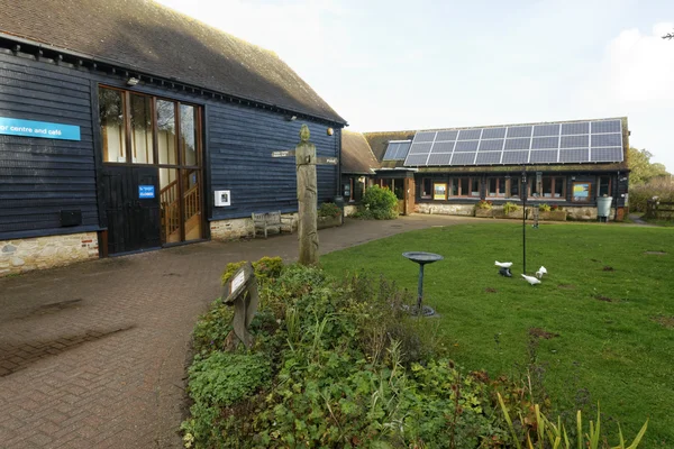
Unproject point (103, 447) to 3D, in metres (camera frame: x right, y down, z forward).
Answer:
(-1.86, 1.78, 3.06)

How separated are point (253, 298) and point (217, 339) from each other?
3.02ft

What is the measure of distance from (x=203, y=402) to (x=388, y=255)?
311 inches

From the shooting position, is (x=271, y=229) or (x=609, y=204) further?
(x=609, y=204)

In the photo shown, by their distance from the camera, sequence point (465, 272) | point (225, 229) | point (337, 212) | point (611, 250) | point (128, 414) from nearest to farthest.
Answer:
1. point (128, 414)
2. point (465, 272)
3. point (611, 250)
4. point (225, 229)
5. point (337, 212)

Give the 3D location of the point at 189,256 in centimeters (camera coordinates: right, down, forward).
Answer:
(-420, 91, 1090)

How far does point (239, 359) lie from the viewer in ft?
13.0

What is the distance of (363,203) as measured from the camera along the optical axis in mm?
23750

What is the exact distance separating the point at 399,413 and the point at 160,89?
38.6ft

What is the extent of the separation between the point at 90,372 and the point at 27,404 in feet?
2.14

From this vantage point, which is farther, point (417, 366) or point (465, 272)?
point (465, 272)

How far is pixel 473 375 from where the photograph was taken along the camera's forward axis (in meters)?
3.68

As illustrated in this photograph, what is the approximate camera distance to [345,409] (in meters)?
2.80

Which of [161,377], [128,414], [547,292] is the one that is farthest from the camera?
[547,292]

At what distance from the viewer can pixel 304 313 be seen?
476cm

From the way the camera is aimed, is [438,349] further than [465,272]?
No

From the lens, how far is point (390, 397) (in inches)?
129

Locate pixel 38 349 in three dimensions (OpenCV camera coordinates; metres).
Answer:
(-3.77, 1.58, 4.84)

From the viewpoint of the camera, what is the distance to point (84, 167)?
386 inches

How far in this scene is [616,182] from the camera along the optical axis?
21.2 metres

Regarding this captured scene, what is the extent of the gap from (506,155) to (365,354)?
77.6 ft

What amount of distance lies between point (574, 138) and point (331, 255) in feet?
67.0

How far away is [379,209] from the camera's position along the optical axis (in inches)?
909
